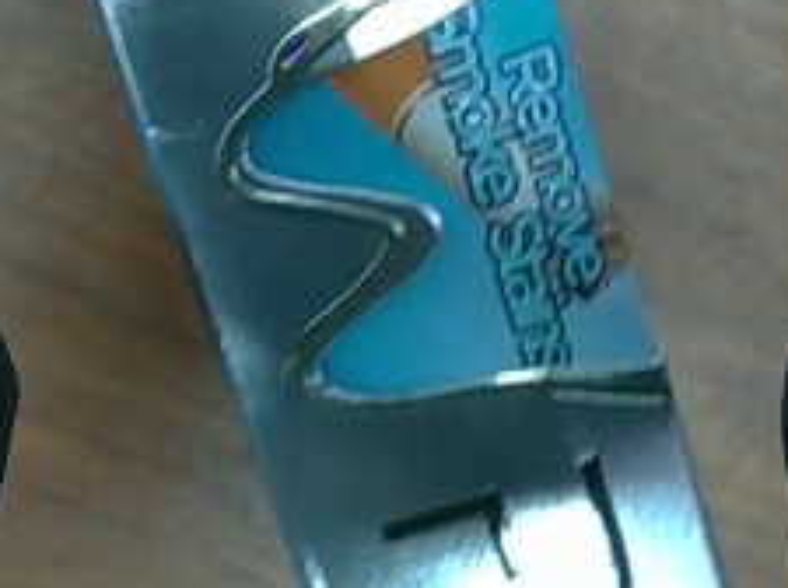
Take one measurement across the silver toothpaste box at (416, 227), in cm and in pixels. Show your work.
Physical span ≈ 4.4 cm
Opposite edges: (206, 294), (599, 169)
Apparent span = √((599 - 206)² + (294 - 169)²) = 412 px
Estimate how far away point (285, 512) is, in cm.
15.0
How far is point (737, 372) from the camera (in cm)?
19.8
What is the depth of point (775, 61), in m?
0.19
